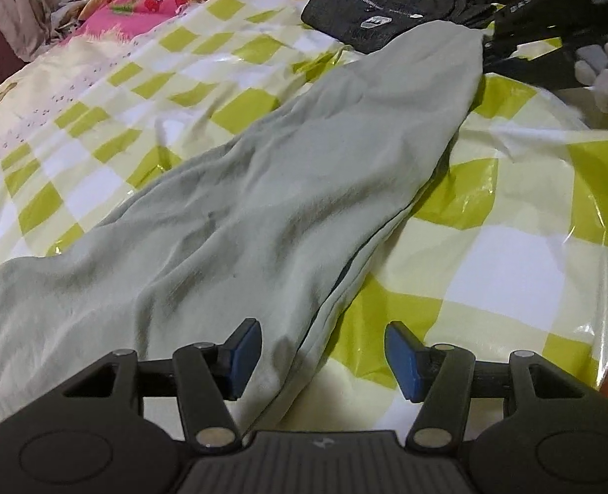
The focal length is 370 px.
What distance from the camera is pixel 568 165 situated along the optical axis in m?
0.174

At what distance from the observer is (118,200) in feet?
0.931

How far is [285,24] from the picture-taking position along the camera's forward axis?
483 mm

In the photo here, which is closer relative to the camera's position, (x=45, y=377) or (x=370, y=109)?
(x=45, y=377)

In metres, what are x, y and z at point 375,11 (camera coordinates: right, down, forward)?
(0.092, -0.317, 0.417)

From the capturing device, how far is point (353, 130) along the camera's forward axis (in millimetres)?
252

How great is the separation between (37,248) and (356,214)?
27.4 centimetres

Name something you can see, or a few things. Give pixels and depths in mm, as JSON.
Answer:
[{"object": "pale green pants", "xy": [231, 205], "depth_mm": 237}]

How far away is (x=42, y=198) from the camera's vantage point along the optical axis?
12.42 inches

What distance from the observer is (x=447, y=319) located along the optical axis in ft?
0.570

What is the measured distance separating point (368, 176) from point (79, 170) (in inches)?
11.90

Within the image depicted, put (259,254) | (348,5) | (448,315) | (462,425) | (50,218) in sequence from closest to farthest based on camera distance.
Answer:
(462,425), (448,315), (259,254), (50,218), (348,5)

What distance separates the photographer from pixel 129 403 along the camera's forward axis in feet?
0.232

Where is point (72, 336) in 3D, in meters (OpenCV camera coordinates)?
(-0.135, 0.052, 0.179)

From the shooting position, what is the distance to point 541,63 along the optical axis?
23.8 cm

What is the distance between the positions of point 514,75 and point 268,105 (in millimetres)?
228

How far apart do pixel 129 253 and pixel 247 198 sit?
0.087 metres

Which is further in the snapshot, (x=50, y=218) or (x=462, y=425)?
(x=50, y=218)
